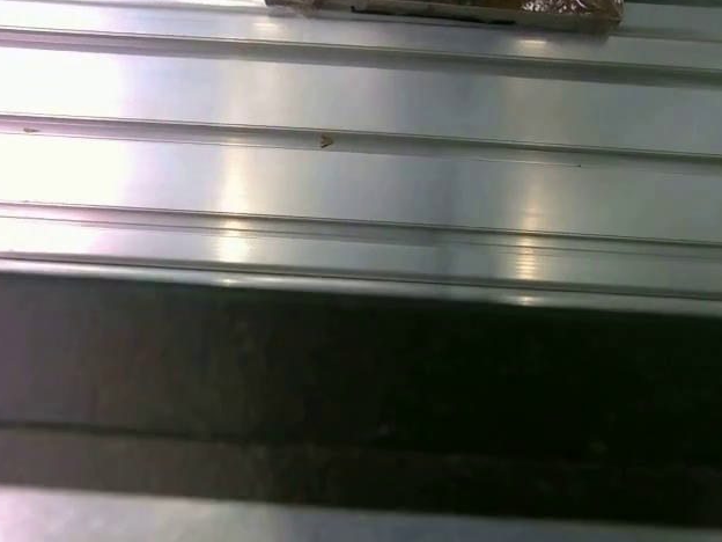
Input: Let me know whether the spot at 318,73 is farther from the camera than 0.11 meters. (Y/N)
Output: Y.
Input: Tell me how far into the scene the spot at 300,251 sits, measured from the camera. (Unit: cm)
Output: 20.0 centimeters.
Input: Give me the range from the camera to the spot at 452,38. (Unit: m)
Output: 0.209 meters.
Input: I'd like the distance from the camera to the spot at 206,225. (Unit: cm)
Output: 20.2 centimeters.
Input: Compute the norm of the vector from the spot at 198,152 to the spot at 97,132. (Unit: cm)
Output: 4.6 centimeters.
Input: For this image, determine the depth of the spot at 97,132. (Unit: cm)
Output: 20.4 centimeters.
